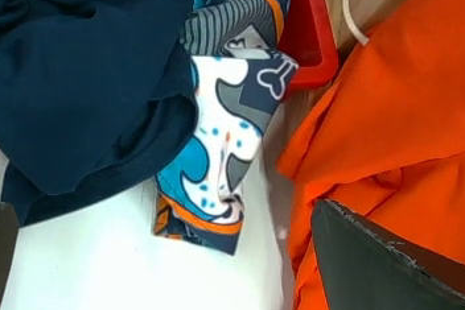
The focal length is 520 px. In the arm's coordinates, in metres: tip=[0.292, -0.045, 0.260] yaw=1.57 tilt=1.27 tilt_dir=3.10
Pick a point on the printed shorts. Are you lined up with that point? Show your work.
Printed shorts: at (230, 129)
Spot straight below the gripper: (122, 295)
Offset right in the image ≈ 0.068 m
Offset up in the image ≈ 0.102 m
Image right, in the arm's axes = (cos(yaw), sin(yaw)) = (cos(1.57), sin(1.57)) = (0.001, 1.000)
Image up, in the arm's axes = (-sin(yaw), cos(yaw)) = (-1.000, 0.001)
Move = offset right × image right + offset up × image up = 0.068 × (0.001, 1.000) + 0.102 × (-1.000, 0.001) = (-0.102, 0.068) m
Goal = tip + move = (0.292, -0.045) + (-0.102, 0.068) = (0.190, 0.023) m
Distance to move = √((-0.102)² + 0.068²) = 0.123 m
Lined up (within 0.02 m)? 0.123 ≥ 0.02, so no
